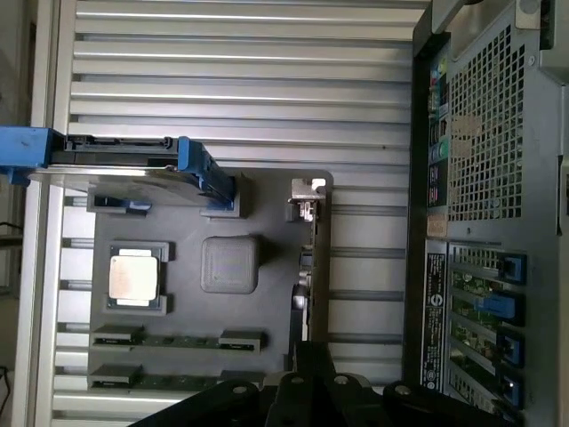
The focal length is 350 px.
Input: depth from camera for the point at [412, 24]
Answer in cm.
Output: Around 33.1 centimeters.
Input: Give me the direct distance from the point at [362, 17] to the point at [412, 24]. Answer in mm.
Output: Around 48 millimeters.
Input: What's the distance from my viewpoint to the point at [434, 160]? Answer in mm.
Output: Around 298 millimeters.
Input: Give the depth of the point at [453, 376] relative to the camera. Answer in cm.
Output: Around 28.6 centimeters.
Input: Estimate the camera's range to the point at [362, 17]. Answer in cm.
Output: Around 33.3 centimeters.
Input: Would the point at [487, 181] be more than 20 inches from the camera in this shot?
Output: No.
